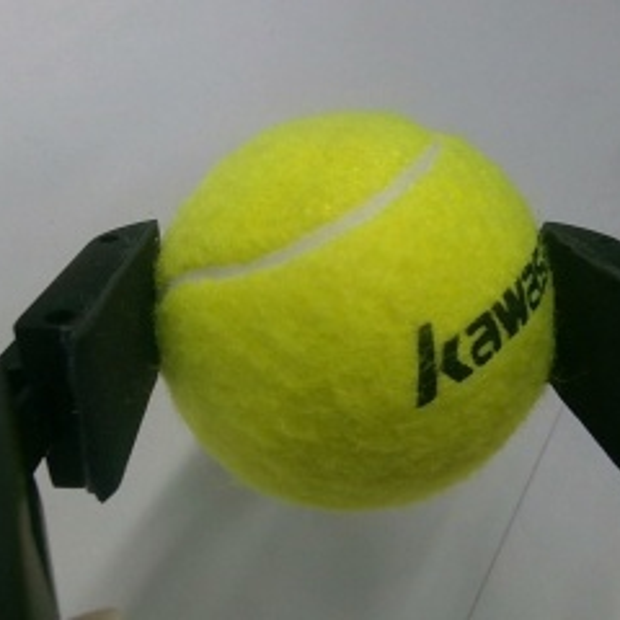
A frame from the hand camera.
1. Does the yellow-green tennis ball stretch wider than 3.4 centimetres?
Yes
2. How far is the yellow-green tennis ball from where the picture was taken in cm? A rough figure will do. Write numbers in words.
Six centimetres
